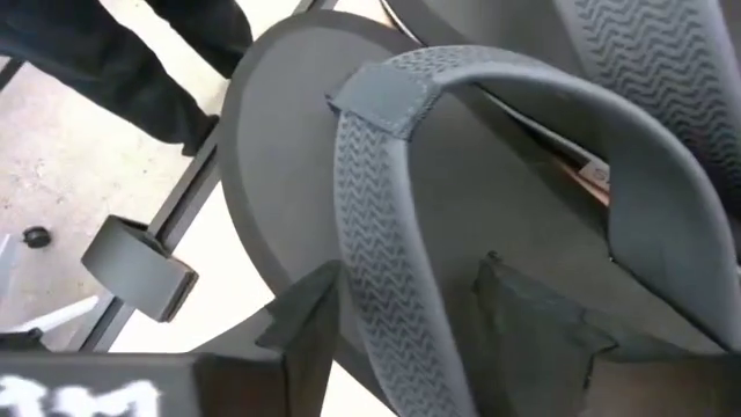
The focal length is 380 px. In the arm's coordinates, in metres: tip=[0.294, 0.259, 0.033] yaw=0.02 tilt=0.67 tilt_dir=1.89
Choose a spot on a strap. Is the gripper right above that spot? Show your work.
Strap: at (371, 232)
Where the gripper would land: (408, 274)
Error right in the image ≈ -0.006 m
Error up in the image ≈ 0.009 m
Image right, in the arm's axes = (cos(yaw), sin(yaw)) = (cos(0.02), sin(0.02)) = (1.000, 0.020)
Image up, in the arm's axes = (-sin(yaw), cos(yaw)) = (-0.020, 1.000)
Move = error right · image right + error up · image up = -0.006 · (1.000, 0.020) + 0.009 · (-0.020, 1.000) = (-0.006, 0.009) m
New position = tip + move = (0.294, 0.259) + (-0.006, 0.009) = (0.288, 0.268) m
Distance to move = √((-0.006)² + 0.009²) = 0.011 m
Lined up (within 0.02 m)? 0.011 < 0.02, so yes
